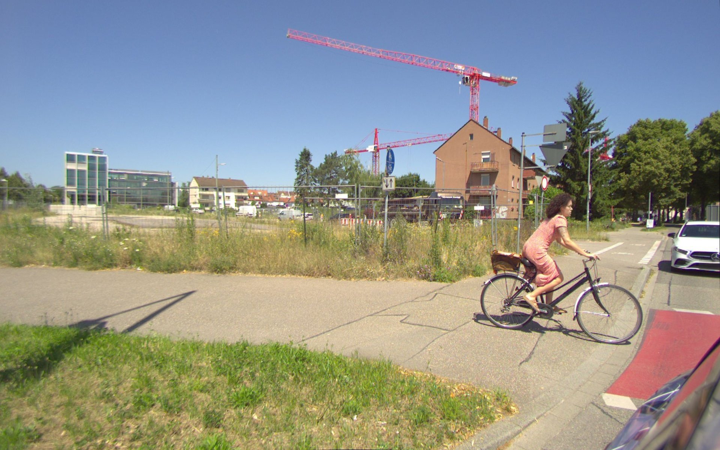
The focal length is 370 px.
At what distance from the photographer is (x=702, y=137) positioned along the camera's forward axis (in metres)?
55.8

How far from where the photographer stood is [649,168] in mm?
53712

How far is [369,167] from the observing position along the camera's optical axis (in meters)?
70.8

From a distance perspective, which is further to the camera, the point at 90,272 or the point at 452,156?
the point at 452,156

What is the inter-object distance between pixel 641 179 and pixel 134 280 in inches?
2591

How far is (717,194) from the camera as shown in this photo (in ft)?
216

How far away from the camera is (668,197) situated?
52.8 meters

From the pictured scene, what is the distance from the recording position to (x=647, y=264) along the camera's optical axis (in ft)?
38.2

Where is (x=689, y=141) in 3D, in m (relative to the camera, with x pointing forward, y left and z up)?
(58.30, -52.30, 11.88)

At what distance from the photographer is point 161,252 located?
9467 millimetres

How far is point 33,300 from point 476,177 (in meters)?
46.0

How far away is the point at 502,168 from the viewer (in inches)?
1768

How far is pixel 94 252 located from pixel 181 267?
2.36m

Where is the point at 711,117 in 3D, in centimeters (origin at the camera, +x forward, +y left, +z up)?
(5831, -5576, 1556)

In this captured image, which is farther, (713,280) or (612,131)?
(612,131)

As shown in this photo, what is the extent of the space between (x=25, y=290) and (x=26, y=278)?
46.5 inches

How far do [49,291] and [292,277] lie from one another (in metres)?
4.21

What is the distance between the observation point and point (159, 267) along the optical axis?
26.5ft

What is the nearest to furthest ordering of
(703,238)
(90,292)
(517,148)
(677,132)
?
(90,292), (703,238), (517,148), (677,132)

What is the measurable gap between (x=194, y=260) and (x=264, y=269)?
173 cm

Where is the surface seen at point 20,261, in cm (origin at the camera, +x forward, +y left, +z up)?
(898, 808, -96)

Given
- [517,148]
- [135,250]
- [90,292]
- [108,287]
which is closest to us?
[90,292]

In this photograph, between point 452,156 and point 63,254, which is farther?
point 452,156
